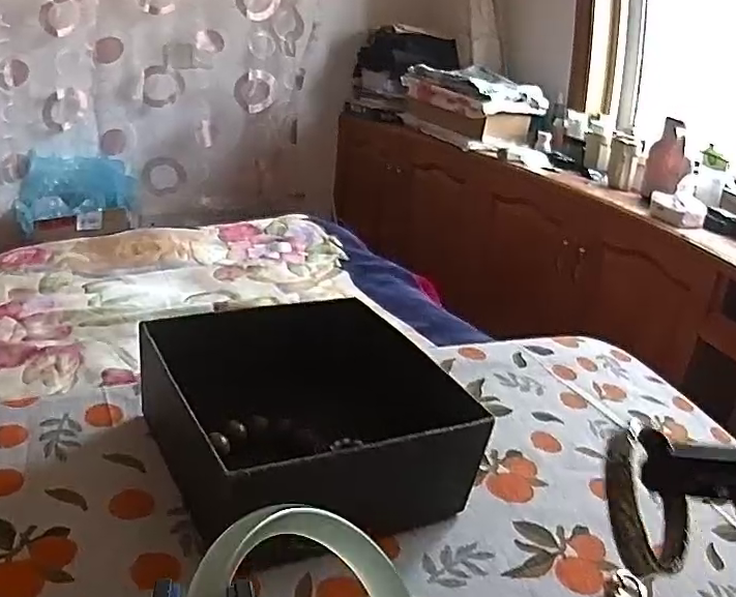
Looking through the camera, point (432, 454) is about 0.263 m away.
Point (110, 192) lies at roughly 1.877 m from the camera.
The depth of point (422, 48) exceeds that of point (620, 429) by 1.757 m.
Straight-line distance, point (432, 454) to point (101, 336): 0.862 m.
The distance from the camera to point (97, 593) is 0.212 m.
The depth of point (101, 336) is 0.989 m.
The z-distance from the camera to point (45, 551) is 0.224 m.
